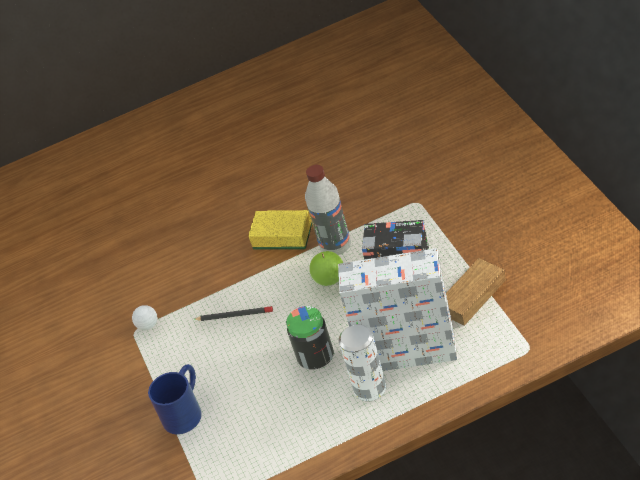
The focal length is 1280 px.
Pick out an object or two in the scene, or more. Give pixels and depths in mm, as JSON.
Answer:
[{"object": "mug", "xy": [176, 400], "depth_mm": 2012}, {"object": "pencil", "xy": [235, 313], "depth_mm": 2214}]

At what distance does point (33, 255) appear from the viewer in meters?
2.44

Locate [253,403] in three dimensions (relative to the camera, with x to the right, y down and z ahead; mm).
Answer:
(-108, 265, 2078)

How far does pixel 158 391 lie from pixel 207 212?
0.47 metres

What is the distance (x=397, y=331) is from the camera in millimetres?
2002

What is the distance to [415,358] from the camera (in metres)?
2.05

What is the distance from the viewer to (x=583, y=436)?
279.2 cm

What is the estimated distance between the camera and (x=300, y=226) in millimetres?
2293

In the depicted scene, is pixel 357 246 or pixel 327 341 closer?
pixel 327 341

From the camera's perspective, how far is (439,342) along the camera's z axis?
2.02m

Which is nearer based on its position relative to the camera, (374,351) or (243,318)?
(374,351)

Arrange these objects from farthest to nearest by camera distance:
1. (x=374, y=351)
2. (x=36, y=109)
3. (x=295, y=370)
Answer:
(x=36, y=109)
(x=295, y=370)
(x=374, y=351)

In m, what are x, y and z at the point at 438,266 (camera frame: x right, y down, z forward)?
(0.179, 0.040, 1.932)

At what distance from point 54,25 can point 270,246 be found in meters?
0.64

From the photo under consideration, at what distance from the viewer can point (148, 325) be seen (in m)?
2.22

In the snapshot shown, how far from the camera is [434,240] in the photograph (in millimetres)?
2252

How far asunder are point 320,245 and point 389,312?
33.7 cm

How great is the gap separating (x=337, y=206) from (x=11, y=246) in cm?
68.3
